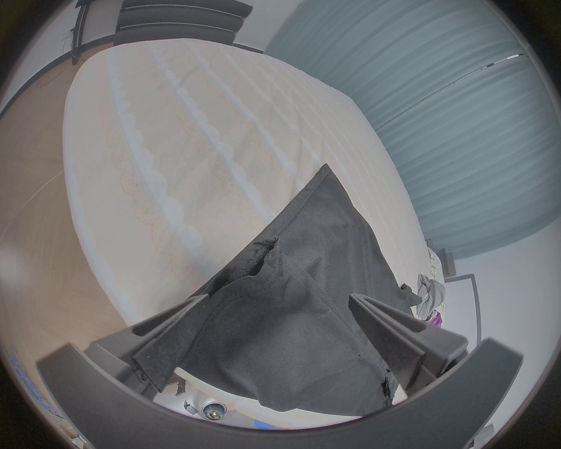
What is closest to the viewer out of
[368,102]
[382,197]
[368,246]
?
[368,246]

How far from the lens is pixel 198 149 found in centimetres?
13.4

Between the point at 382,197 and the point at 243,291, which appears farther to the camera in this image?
the point at 382,197

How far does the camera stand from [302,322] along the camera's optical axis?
5.42 inches

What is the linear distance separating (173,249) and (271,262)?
84 mm

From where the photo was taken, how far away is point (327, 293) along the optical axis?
171mm

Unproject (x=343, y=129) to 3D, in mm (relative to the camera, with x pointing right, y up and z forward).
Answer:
(202, 304, 415)

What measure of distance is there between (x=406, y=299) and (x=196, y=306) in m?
0.521

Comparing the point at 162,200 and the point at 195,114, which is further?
the point at 195,114

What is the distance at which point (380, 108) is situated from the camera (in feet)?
3.258

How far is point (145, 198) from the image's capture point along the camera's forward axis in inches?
3.84

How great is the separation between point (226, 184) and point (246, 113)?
0.129m

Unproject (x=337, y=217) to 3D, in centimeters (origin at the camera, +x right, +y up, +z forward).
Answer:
(8.7, 1.1, 22.2)

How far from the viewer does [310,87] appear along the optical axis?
0.404 meters

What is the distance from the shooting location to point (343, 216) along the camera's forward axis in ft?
0.762

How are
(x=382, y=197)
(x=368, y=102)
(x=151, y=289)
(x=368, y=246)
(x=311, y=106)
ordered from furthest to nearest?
(x=368, y=102) → (x=382, y=197) → (x=311, y=106) → (x=368, y=246) → (x=151, y=289)

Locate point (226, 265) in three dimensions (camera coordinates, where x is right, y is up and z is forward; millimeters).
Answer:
(-46, -35, 124)

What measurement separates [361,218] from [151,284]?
0.310 m

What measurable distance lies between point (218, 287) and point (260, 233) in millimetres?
65

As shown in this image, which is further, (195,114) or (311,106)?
(311,106)

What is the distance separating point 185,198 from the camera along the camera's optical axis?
11.7 cm

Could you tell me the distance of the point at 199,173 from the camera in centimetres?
13.0

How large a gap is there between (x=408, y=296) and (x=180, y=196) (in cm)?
55.4
